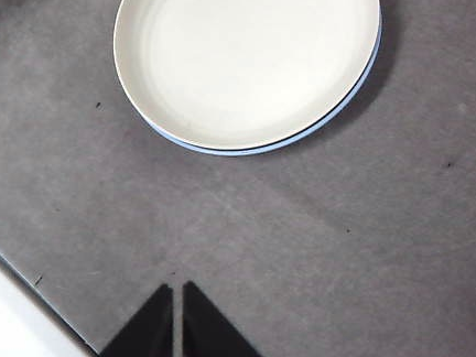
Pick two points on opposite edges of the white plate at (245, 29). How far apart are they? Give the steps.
Real span ≈ 20.9 cm
Edges: (114, 36), (380, 36)
Apparent span = 380 - 114 = 266 px
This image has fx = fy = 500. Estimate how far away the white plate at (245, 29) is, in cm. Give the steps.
Distance from the camera = focal length * real span / apparent span = 500 * 20.9 / 266 = 39.3 cm
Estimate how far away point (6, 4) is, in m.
0.512
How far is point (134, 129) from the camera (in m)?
0.419
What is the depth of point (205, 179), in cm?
38.5
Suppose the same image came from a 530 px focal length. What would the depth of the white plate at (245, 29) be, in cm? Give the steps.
Distance from the camera = focal length * real span / apparent span = 530 * 20.9 / 266 = 41.6 cm
